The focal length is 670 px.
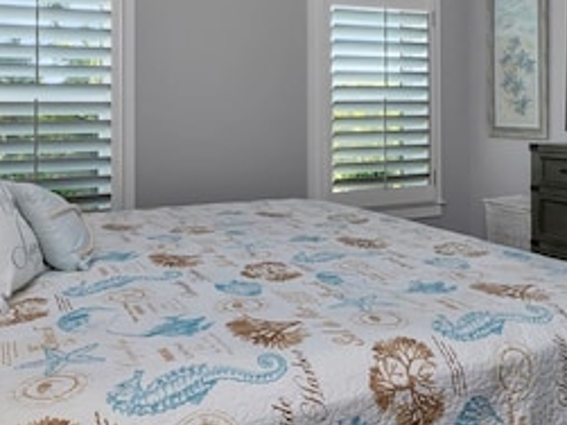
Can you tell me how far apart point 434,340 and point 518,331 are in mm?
186

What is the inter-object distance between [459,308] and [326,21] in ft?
9.81

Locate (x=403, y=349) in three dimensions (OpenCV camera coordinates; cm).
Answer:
(22, 25, 127)

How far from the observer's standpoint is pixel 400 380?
1216 mm

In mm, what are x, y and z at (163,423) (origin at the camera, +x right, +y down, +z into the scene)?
(-182, 319, 1049)

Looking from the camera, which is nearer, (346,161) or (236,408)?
(236,408)

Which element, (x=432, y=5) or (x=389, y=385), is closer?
(x=389, y=385)

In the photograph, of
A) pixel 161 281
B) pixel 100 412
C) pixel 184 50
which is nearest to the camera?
pixel 100 412

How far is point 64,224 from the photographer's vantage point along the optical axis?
6.61ft

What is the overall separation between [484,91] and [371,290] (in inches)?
130

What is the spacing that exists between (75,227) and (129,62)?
5.79 feet

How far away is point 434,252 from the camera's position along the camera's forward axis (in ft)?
6.82

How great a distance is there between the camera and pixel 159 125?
12.3 feet

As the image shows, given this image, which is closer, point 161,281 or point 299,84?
point 161,281

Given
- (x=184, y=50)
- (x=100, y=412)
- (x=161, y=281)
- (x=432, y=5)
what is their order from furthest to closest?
(x=432, y=5), (x=184, y=50), (x=161, y=281), (x=100, y=412)

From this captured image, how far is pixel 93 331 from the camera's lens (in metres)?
1.41

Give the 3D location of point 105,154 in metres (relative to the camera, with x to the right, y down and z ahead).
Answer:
(-0.96, -0.32, 3.60)

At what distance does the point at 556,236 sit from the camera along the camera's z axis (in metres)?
3.66

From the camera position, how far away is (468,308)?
1.48 m

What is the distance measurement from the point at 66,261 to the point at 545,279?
1296 mm

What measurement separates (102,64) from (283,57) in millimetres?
1097

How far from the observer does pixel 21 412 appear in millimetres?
1035

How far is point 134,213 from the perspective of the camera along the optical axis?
9.66ft
